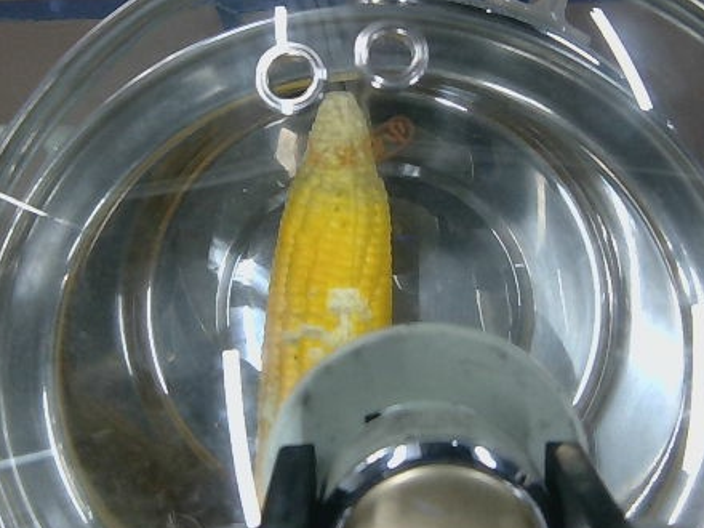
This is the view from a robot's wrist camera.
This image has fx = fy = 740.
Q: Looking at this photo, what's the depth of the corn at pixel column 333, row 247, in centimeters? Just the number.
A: 26.1
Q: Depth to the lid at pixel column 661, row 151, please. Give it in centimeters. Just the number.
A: 20.4
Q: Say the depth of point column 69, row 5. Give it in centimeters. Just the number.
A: 32.9
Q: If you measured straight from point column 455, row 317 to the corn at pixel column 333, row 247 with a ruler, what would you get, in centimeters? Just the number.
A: 7.7
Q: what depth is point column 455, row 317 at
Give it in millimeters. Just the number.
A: 312
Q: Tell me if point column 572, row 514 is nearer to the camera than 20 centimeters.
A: yes
